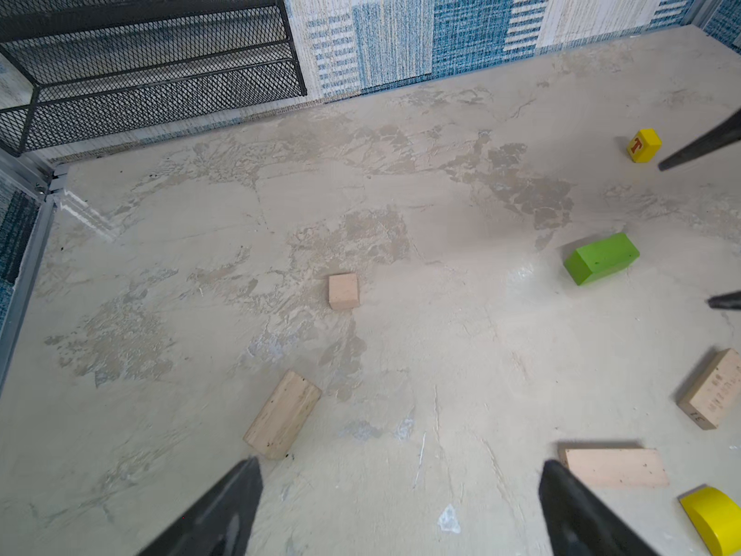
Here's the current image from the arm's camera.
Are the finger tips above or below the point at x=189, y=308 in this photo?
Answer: The finger tips appear below the point at x=189, y=308 in the photo.
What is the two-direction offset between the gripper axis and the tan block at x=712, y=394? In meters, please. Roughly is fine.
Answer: It's 0.27m to the right and 0.13m down in the gripper's frame.
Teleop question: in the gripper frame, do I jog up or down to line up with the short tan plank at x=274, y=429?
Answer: Go down.
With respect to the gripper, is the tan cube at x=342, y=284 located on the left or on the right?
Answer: Left, as far as I can tell.
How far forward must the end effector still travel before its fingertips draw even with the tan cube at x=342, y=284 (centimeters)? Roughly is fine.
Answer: The tan cube at x=342, y=284: 22cm.
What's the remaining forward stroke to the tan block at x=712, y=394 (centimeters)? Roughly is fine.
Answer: About 13cm, forward only.
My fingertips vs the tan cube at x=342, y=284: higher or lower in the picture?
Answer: The fingertips are lower in the picture.
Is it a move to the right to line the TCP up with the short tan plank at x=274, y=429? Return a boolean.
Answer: False
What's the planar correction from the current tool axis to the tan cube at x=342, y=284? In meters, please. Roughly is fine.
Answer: Aligning the claw with the tan cube at x=342, y=284 in the gripper frame takes 0.06m to the left and 0.07m down.
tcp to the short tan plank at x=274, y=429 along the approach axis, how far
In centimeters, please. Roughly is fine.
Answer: That'd be 11cm.
